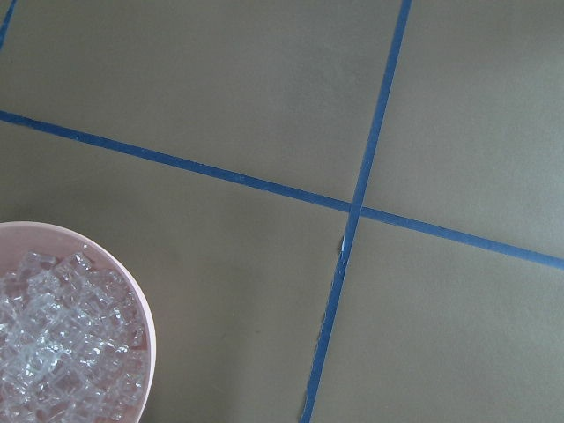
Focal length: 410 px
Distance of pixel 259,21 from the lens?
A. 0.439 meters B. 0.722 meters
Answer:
A
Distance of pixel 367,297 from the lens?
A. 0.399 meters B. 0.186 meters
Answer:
A
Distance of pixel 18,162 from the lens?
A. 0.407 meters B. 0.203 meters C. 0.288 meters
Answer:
A
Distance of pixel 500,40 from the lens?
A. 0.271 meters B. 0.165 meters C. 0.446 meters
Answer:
C
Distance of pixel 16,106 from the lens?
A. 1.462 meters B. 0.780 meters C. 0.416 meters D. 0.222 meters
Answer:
C
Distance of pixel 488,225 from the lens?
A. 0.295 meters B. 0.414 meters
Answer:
B
